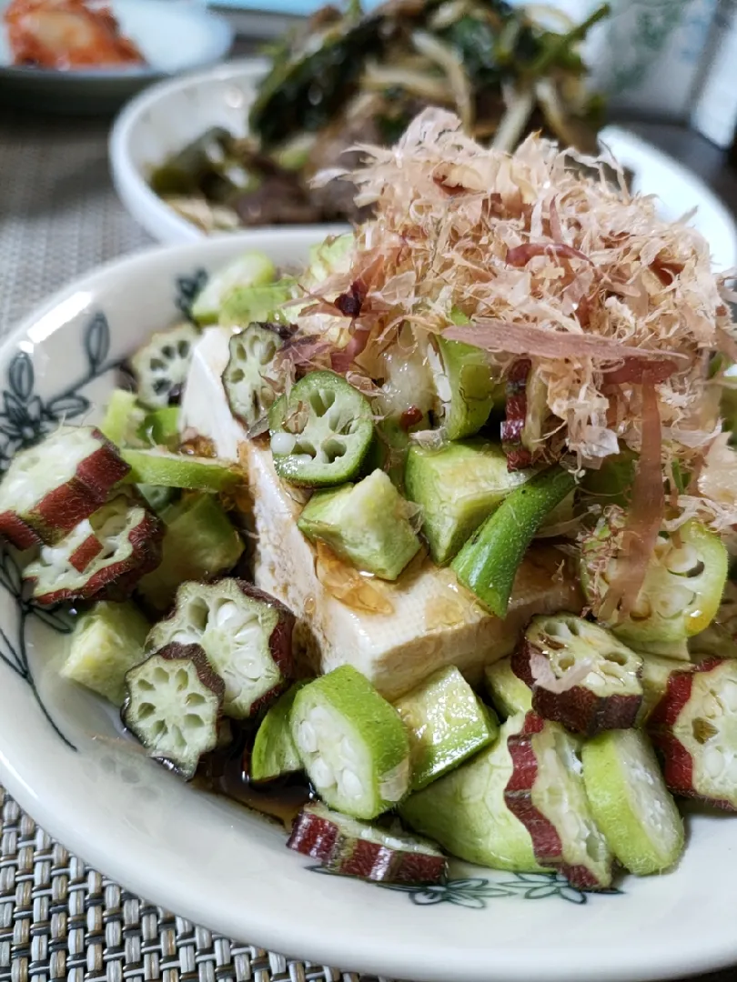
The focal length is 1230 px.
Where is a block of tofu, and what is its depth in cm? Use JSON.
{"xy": [412, 599], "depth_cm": 18.5}
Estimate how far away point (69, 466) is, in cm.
19.9
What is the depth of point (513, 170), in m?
0.203
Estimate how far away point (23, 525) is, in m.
0.198
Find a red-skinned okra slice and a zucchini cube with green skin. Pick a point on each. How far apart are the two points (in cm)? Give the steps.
Red-skinned okra slice: at (557, 803), depth ≈ 17.6 cm
Zucchini cube with green skin: at (476, 810), depth ≈ 18.0 cm
Offset across the image ≈ 1.1 cm
Depth offset = 18.0 − 17.6 = 0.4 cm
Total distance = √(offset across the image² + depth offset²) = √(1.1² + 0.4²) = 1.2 cm
